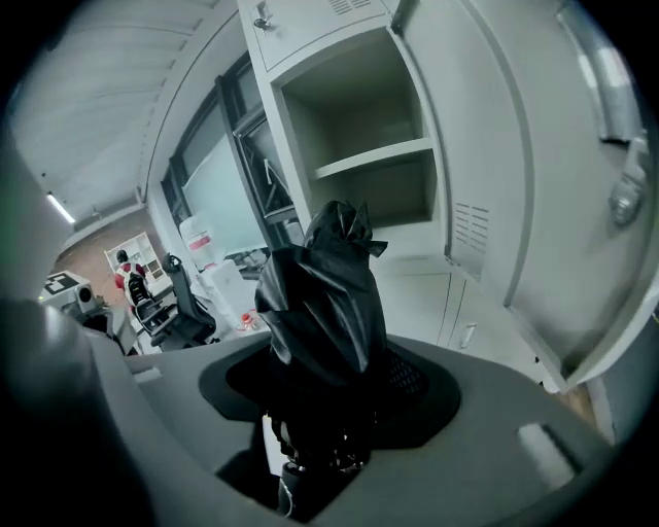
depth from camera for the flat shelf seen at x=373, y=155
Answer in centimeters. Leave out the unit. 25
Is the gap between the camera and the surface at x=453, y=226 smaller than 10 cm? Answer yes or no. No
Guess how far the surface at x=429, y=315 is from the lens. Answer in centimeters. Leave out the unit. 31
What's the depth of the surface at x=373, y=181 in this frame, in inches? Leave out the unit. 23
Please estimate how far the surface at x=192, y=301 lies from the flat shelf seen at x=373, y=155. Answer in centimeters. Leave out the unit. 156
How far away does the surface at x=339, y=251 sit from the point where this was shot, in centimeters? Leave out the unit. 10
